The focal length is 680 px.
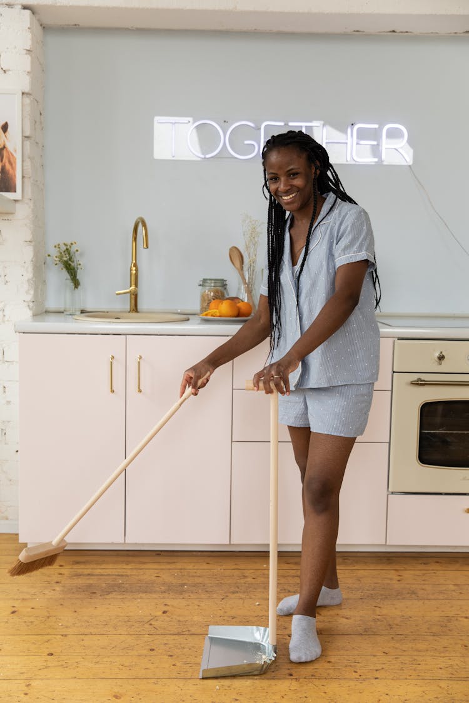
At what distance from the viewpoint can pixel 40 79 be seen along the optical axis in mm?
2898

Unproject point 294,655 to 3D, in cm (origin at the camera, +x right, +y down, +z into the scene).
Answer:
(17, 85, 190)

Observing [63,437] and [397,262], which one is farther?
[397,262]

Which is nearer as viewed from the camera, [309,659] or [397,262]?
[309,659]

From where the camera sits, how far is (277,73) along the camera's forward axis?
2998 mm

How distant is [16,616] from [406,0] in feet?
8.83

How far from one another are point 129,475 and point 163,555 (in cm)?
37

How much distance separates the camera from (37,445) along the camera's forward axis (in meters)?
2.53

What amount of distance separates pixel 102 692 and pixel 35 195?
1952mm

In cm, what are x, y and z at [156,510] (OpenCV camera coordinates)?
(-30, 61, 257)

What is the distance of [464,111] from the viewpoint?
304 cm

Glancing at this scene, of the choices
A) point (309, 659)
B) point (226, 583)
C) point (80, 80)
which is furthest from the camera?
point (80, 80)

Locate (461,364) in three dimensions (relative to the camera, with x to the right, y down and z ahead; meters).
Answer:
(0.85, 0.05, 2.53)

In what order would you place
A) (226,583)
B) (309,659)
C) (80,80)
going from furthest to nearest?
(80,80), (226,583), (309,659)

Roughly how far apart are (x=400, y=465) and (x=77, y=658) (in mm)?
1330

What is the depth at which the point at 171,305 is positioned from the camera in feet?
10.2

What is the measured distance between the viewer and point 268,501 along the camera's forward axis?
8.47ft

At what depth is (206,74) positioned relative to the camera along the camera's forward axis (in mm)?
2990

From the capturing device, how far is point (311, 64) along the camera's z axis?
300cm

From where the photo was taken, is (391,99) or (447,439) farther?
(391,99)

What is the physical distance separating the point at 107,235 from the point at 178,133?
0.55m

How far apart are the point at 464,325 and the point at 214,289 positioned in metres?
1.04

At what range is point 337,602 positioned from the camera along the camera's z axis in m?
2.24
